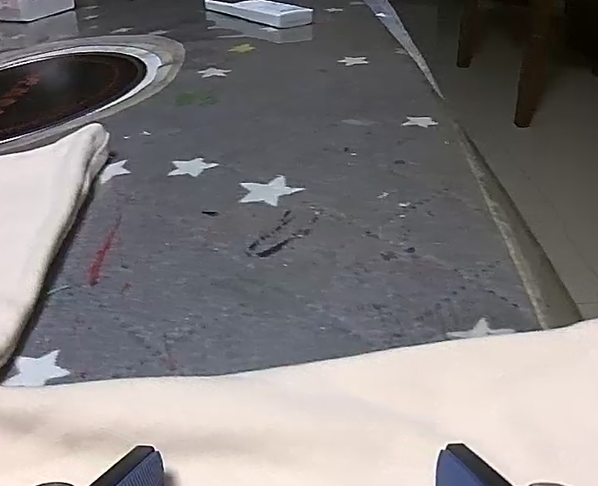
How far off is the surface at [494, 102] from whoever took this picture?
92.4 in.

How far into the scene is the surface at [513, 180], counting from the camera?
70.7 in.

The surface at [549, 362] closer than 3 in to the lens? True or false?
False.

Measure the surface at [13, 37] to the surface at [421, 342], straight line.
27.1 in.

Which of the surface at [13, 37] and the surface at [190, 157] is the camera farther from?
The surface at [13, 37].

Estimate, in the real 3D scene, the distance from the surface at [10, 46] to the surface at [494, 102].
81.0 in.

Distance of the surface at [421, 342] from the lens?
8.3 in.

